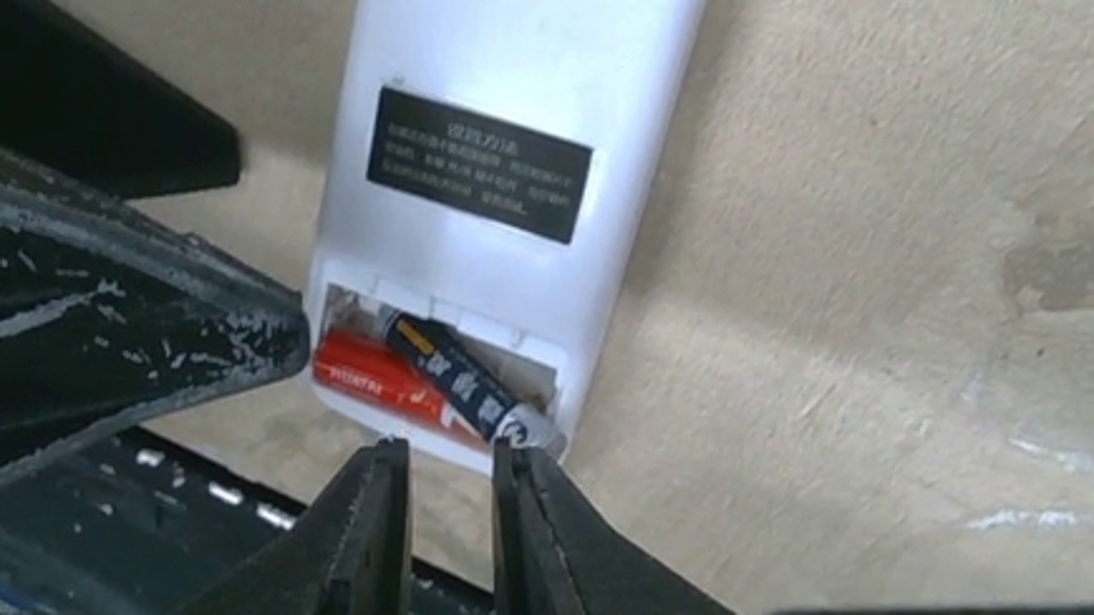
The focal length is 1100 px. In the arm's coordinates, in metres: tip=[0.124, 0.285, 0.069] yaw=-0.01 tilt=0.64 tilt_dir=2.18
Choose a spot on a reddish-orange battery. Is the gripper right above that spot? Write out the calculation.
Reddish-orange battery: pixel (381, 379)
Spot straight below the gripper: (553, 352)
Offset right in the picture: about -0.034 m
Offset up in the picture: about -0.010 m
Picture right, in the arm's axes = (cos(yaw), sin(yaw)) = (cos(-0.01), sin(-0.01)) = (1.000, -0.010)
Picture up, in the arm's axes = (-sin(yaw), cos(yaw)) = (0.010, 1.000)
Move = offset right * picture right + offset up * picture up = -0.034 * (1.000, -0.010) + (-0.010) * (0.010, 1.000) = (-0.034, -0.010) m
New position = tip + move = (0.124, 0.285) + (-0.034, -0.010) = (0.090, 0.275) m
Distance to move = sqrt((-0.034)^2 + (-0.010)^2) = 0.035 m
Lined up (within 0.02 m)? 0.035 >= 0.02, so no
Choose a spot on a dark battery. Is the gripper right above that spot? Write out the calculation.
Dark battery: pixel (467, 384)
Spot straight below the gripper: (553, 352)
Offset right in the picture: about -0.014 m
Offset up in the picture: about -0.006 m
Picture right, in the arm's axes = (cos(yaw), sin(yaw)) = (cos(-0.01), sin(-0.01)) = (1.000, -0.010)
Picture up, in the arm's axes = (-sin(yaw), cos(yaw)) = (0.010, 1.000)
Move = offset right * picture right + offset up * picture up = -0.014 * (1.000, -0.010) + (-0.006) * (0.010, 1.000) = (-0.014, -0.006) m
New position = tip + move = (0.124, 0.285) + (-0.014, -0.006) = (0.110, 0.279) m
Distance to move = sqrt((-0.014)^2 + (-0.006)^2) = 0.015 m
Lined up (within 0.02 m)? 0.015 < 0.02, so yes
